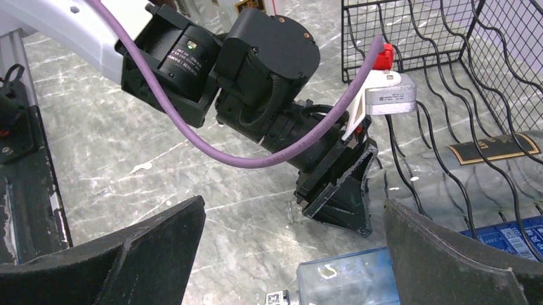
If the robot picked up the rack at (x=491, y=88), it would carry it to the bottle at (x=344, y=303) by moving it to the left in the frame.
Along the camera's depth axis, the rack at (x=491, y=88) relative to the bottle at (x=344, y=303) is farther.
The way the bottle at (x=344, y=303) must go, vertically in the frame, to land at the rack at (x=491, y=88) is up.
